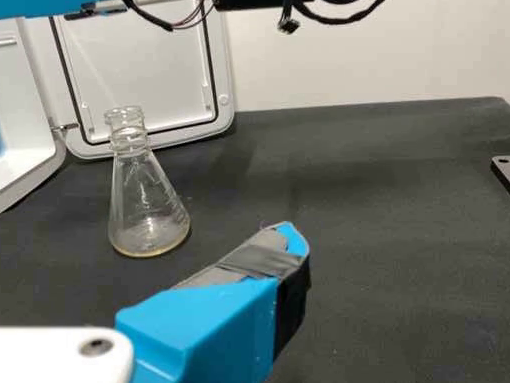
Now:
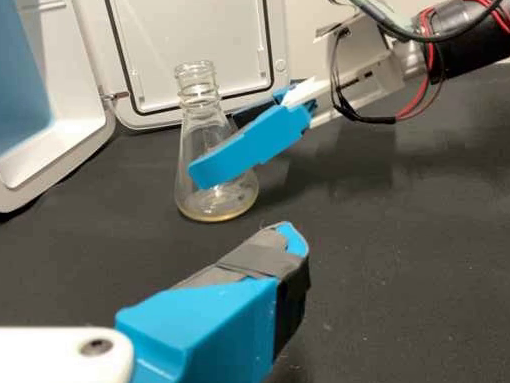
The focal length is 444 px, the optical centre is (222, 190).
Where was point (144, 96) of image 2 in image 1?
[94, 127]
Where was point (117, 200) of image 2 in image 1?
[59, 230]
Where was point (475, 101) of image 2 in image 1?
[393, 138]
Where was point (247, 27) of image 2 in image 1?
[192, 66]
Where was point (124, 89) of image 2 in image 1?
[74, 121]
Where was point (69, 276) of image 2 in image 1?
[4, 305]
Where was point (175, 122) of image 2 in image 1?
hidden
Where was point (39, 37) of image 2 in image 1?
out of view
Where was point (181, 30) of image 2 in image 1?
[129, 67]
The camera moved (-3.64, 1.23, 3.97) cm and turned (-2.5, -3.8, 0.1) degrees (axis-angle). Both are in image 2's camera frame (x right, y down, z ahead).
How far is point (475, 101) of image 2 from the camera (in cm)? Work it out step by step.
Match in image 1: (393, 138)
Lens distortion: too large to triangulate
Depth by eye ~ 56.8 cm
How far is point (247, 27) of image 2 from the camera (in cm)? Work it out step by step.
Match in image 1: (192, 66)
Lens distortion: small
With the camera's turn undone = (192, 66) rotated by (2.5, 3.8, -0.1) degrees = (221, 45)
Parallax in x = 221 - 247 = -26 px
Pixels from centre = 221 - 222 = -1 px
Depth = (focal length * move right - pixels from centre * move ahead) / parallax = (444 * (-3.64) - (-1) * 3.97) / (-26) = (-1616.16 - (-3.97)) / (-26) = -1612.19 / (-26) = 62.0 cm
